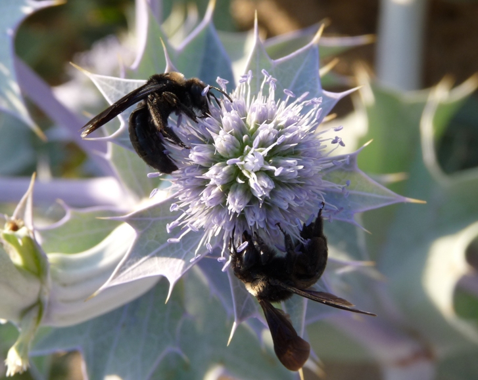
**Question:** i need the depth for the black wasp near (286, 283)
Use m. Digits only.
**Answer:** 0.093

